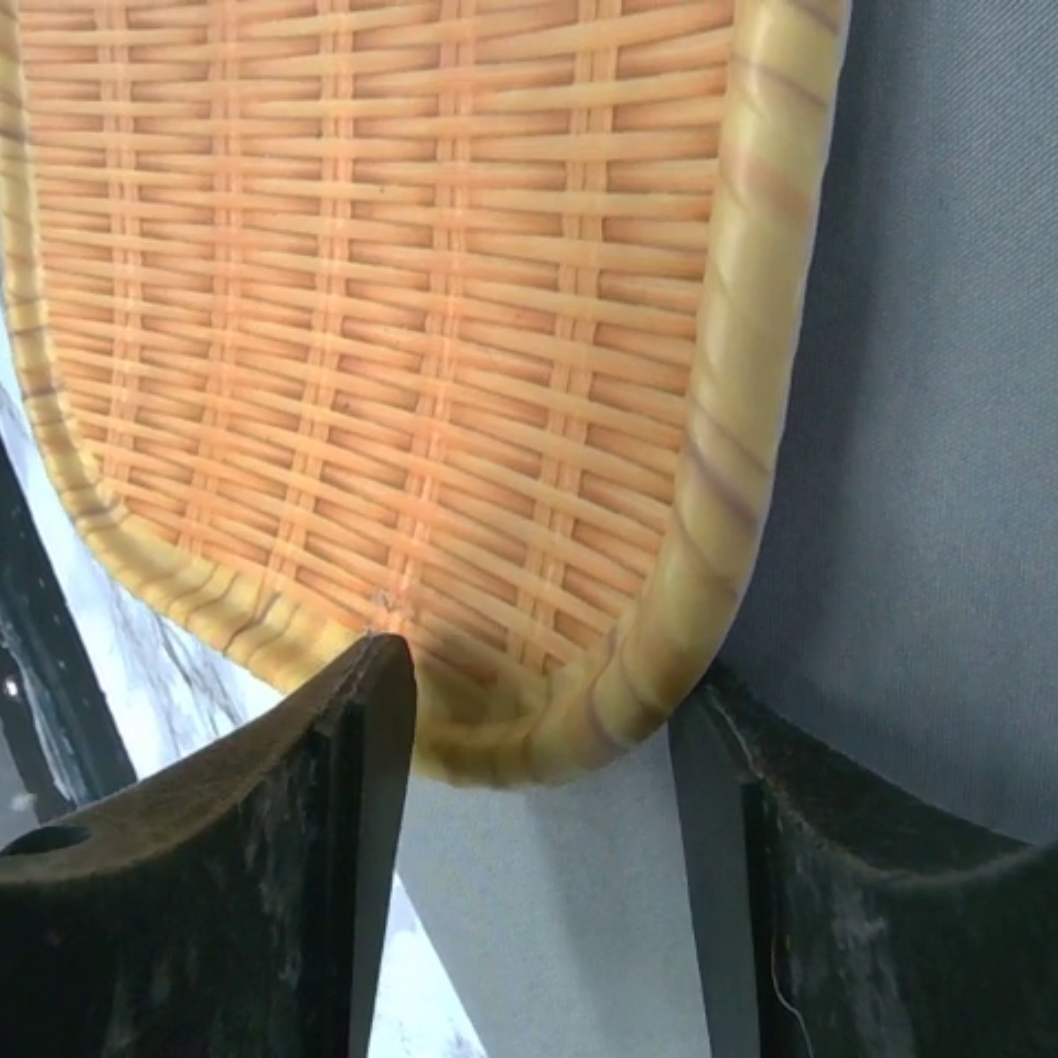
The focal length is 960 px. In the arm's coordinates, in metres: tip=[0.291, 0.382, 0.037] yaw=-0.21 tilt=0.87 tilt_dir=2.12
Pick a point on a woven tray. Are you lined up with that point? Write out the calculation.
Woven tray: pixel (406, 232)
Spot straight below the gripper: (538, 655)
Error right in the picture ≈ -0.029 m
Error up in the picture ≈ 0.063 m
Picture right, in the arm's axes = (cos(yaw), sin(yaw)) = (cos(-0.21), sin(-0.21)) = (0.978, -0.208)
Picture up, in the arm's axes = (-sin(yaw), cos(yaw)) = (0.208, 0.978)
Move = error right × picture right + error up × picture up = -0.029 × (0.978, -0.208) + 0.063 × (0.208, 0.978) = (-0.015, 0.068) m
New position = tip + move = (0.291, 0.382) + (-0.015, 0.068) = (0.276, 0.450) m
Length of the move = √((-0.015)² + 0.068²) = 0.070 m
Lined up (within 0.02 m)? 0.070 ≥ 0.02, so no
